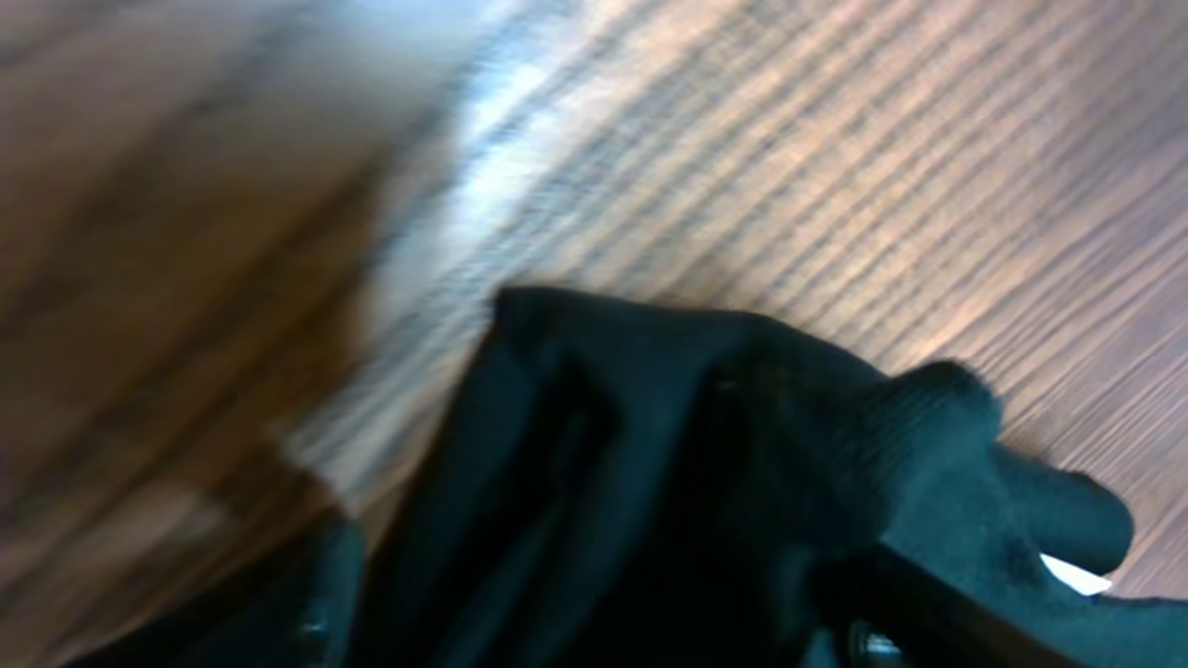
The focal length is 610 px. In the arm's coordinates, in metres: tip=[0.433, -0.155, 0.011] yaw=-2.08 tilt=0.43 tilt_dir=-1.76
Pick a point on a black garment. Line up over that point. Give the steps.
Black garment: at (682, 455)
Spot straight below the gripper: (573, 523)
Error right in the image ~ 0.020 m
Error up in the image ~ 0.010 m
Image right, in the arm's axes = (cos(yaw), sin(yaw)) = (cos(-2.08), sin(-2.08)) = (-0.487, -0.873)
Image up, in the arm's axes = (-sin(yaw), cos(yaw)) = (0.873, -0.487)
Move = error right * image right + error up * image up = 0.020 * (-0.487, -0.873) + 0.010 * (0.873, -0.487) = (-0.001, -0.022) m
New position = tip + move = (0.433, -0.155) + (-0.001, -0.022) = (0.432, -0.177) m
Distance to move = sqrt((-0.001)**2 + (-0.022)**2) = 0.022 m
Already lined up (within 0.02 m)? 0.022 >= 0.02, so no
